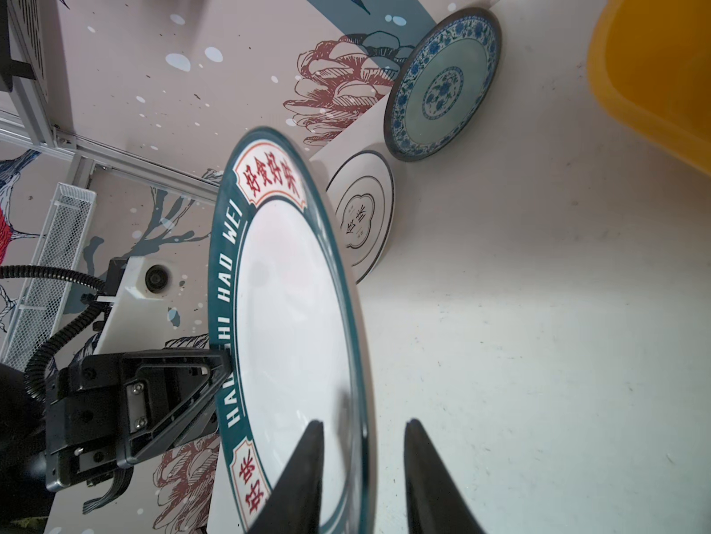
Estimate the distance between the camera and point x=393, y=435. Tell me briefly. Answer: Point x=393, y=435 is at a depth of 29.2 centimetres.
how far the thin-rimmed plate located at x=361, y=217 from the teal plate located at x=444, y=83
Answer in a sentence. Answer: The thin-rimmed plate located at x=361, y=217 and the teal plate located at x=444, y=83 sit about 17.1 centimetres from each other.
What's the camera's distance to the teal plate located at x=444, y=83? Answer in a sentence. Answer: The picture puts the teal plate located at x=444, y=83 at a depth of 32.2 centimetres.
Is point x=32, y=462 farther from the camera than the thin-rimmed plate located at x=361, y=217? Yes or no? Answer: No
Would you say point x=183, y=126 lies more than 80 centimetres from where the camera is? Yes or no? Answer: No
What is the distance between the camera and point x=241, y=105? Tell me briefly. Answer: In camera coordinates, point x=241, y=105 has a depth of 50.2 centimetres.
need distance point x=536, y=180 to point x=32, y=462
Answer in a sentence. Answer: Taking depth into account, point x=536, y=180 and point x=32, y=462 are 42.2 centimetres apart.
